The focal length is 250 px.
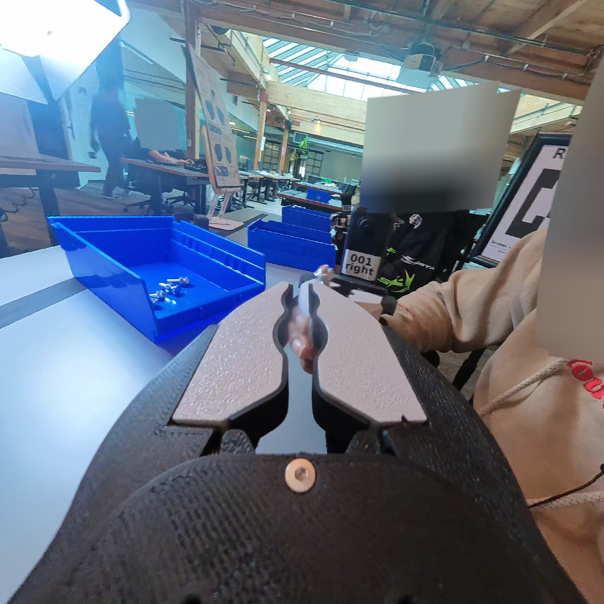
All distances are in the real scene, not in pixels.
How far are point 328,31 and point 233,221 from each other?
15.644 ft

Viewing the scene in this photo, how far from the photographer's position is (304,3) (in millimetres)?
3836

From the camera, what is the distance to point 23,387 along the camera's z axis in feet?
0.831

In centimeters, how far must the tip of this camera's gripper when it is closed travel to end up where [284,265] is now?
70.0

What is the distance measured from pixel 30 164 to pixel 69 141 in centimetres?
407.7

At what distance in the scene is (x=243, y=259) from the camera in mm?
483

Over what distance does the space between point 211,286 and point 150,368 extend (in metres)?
0.246

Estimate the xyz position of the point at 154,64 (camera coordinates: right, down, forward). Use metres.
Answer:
(-2.819, -4.533, 4.846)

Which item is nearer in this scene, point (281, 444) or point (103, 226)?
point (281, 444)

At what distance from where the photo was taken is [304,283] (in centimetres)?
20.3

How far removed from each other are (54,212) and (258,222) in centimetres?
197.9

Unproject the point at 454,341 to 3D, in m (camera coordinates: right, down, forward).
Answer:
(0.250, 0.065, 0.414)

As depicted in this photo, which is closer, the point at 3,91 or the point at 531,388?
the point at 531,388

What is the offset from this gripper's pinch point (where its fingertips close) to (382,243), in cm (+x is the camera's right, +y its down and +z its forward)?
(8.5, -5.3, 12.2)

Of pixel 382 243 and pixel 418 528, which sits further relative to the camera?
pixel 382 243

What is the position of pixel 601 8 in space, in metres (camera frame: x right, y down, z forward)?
(3.511, -3.441, 2.976)

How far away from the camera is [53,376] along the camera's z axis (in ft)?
0.888

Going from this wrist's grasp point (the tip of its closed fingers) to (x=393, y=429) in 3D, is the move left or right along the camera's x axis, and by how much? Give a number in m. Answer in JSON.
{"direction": "right", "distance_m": 0.023}

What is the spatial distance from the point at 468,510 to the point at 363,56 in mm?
5826

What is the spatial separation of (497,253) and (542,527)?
2.129 feet

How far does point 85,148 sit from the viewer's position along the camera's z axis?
4.592 metres

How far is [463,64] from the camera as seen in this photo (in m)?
4.007

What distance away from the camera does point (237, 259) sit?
48.6 cm

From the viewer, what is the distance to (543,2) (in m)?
3.096

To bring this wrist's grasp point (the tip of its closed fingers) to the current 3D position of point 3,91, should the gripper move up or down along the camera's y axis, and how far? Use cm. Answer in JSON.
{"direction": "up", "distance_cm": 33.4}

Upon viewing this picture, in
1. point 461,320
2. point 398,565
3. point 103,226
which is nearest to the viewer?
point 398,565

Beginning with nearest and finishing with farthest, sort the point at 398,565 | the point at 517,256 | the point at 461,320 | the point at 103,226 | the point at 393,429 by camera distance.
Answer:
the point at 398,565 < the point at 393,429 < the point at 517,256 < the point at 461,320 < the point at 103,226
